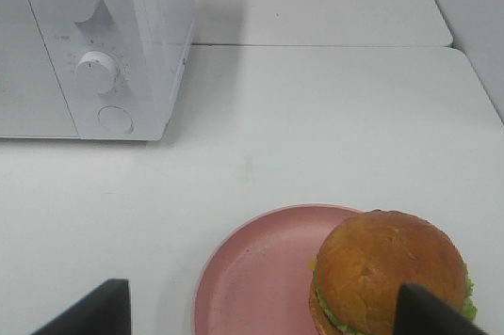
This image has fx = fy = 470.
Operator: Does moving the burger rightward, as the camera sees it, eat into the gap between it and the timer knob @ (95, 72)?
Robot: No
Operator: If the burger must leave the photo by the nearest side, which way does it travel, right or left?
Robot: Right
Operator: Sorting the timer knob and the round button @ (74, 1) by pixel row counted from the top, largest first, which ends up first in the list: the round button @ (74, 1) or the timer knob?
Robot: The timer knob
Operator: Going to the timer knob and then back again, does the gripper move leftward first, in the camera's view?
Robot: Yes
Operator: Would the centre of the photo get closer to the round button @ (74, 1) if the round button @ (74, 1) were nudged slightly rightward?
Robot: Yes
